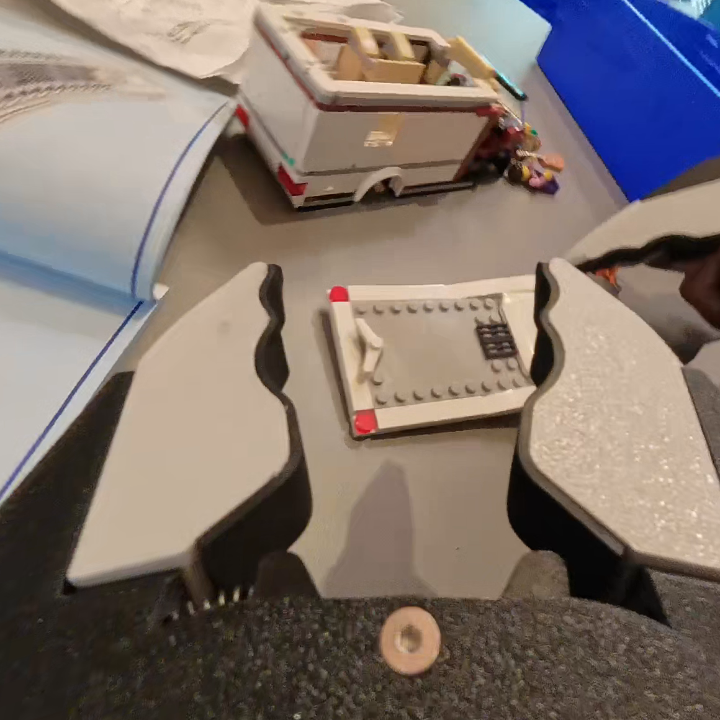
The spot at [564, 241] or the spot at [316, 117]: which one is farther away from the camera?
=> The spot at [564, 241] is further.
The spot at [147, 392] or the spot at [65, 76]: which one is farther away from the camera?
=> The spot at [65, 76] is further.
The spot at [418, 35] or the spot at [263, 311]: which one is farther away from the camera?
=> The spot at [418, 35] is further.
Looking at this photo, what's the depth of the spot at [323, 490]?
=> 17.8 cm, roughly.
